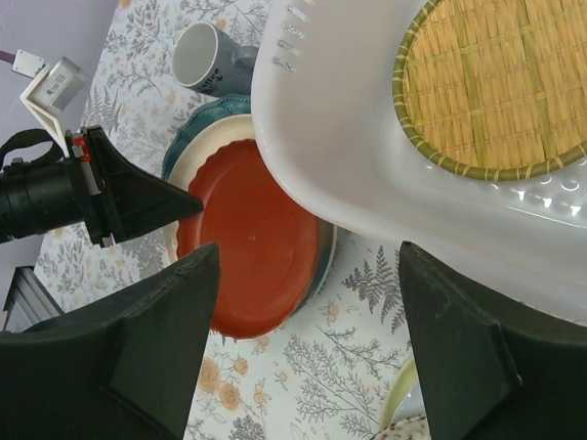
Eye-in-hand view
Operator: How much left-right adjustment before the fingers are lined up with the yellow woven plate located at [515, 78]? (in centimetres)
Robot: Right by 15.6 cm.
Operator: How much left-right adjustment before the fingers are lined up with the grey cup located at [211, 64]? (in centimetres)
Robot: Left by 9.7 cm.
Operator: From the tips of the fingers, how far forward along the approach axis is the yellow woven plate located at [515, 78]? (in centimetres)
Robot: About 18.7 cm.
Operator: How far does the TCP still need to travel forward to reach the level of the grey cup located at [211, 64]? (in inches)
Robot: About 10.5 in.
